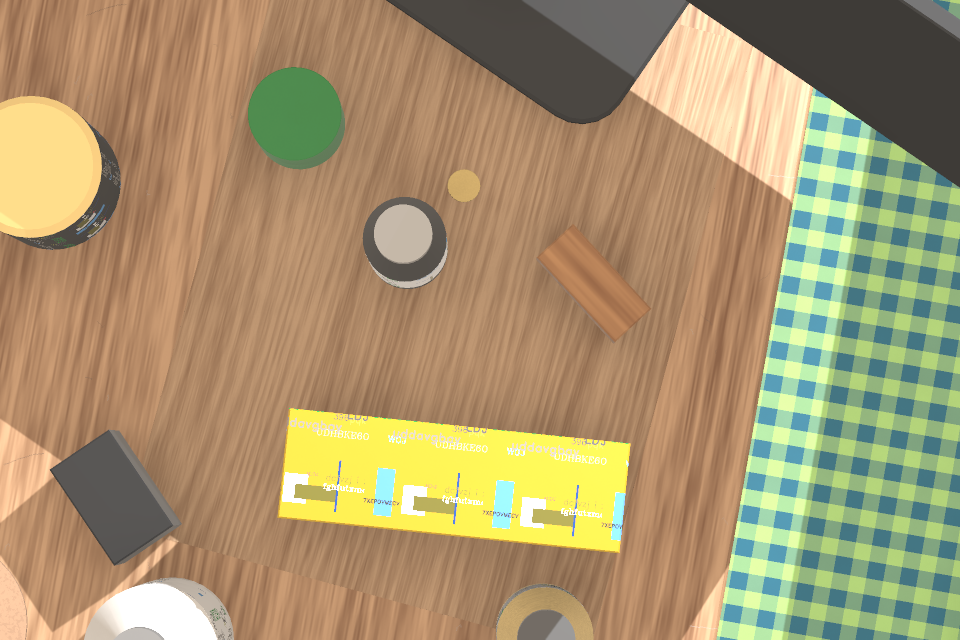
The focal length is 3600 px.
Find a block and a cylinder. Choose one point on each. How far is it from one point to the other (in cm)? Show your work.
Block: pixel (593, 283), depth ≈ 195.7 cm
Cylinder: pixel (296, 118), depth ≈ 192.5 cm
Gap in the image plane ≈ 18.2 cm
Depth gap = 195.7 − 192.5 = 3.2 cm
Straight-line distance = √(gap in the image plane² + depth gap²) = √(18.2² + 3.2²) = 18.5 cm
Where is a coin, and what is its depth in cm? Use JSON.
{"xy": [463, 185], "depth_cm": 197.9}
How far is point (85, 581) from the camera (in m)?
1.97
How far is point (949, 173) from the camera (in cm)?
187.1
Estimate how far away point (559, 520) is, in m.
1.76
